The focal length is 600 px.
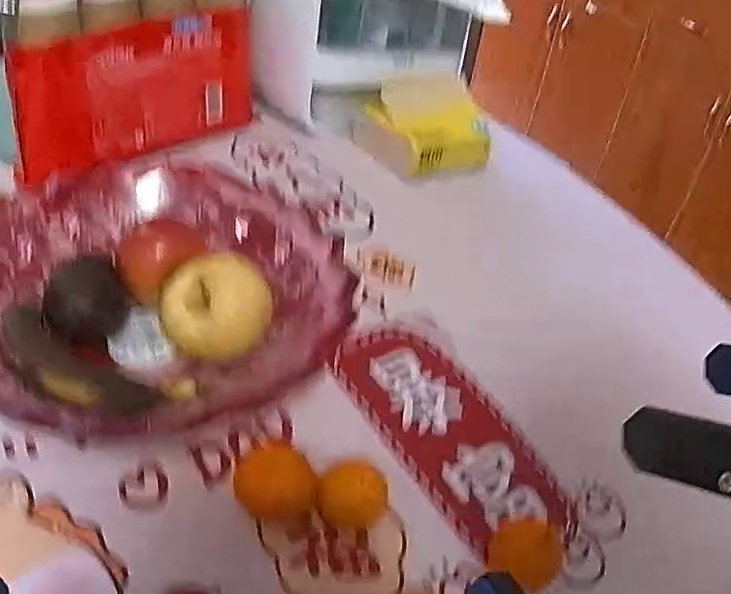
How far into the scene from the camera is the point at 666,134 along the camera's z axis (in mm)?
1806

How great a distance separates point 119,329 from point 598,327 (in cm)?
41.4

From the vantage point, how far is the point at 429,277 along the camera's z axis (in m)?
0.53

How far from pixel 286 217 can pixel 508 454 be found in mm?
229

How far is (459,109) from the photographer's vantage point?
691 millimetres

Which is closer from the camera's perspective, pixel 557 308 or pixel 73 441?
pixel 73 441

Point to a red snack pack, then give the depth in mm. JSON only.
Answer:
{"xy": [128, 78], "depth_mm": 528}

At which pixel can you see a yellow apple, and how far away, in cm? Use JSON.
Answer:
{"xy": [217, 304], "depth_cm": 35.2}

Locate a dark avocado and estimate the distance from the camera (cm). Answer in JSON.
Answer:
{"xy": [86, 299], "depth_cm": 35.2}

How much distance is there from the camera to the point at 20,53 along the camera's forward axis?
44.4 cm

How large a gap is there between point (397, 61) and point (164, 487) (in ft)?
1.83

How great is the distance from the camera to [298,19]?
0.61 metres

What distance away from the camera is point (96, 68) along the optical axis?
0.49 metres

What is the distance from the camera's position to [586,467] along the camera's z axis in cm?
39.7

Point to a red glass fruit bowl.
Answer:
(291,241)

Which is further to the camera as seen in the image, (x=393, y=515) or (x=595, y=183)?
(x=595, y=183)

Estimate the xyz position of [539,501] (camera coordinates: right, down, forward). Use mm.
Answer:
(118, 126, 364)

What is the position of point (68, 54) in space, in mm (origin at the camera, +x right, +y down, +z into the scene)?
(-252, -234, 466)

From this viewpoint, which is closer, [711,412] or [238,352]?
[238,352]

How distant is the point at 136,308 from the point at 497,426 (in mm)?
270

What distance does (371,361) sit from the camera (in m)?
0.43
